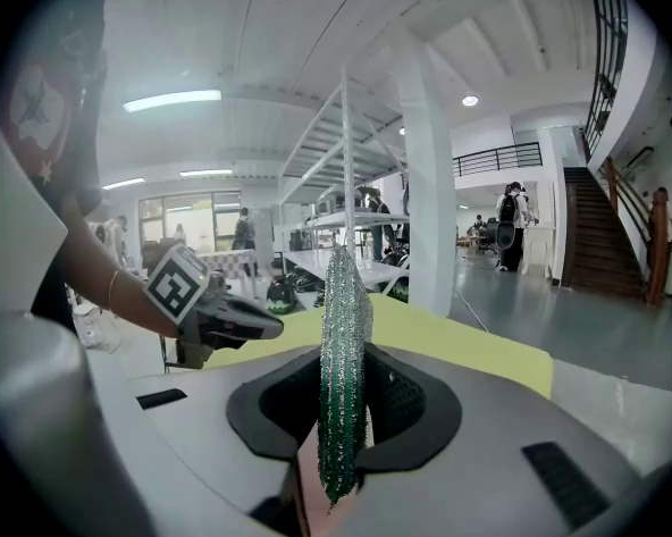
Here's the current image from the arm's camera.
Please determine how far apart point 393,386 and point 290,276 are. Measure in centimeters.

Around 229.0 cm.

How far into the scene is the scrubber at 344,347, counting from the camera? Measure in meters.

Around 0.084 m.

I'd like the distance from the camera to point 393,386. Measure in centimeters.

Around 6.8 cm.

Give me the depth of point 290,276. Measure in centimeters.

Around 226.6 cm.

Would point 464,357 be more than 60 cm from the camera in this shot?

No.

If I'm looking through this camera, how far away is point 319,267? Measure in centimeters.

Around 155.1 cm.

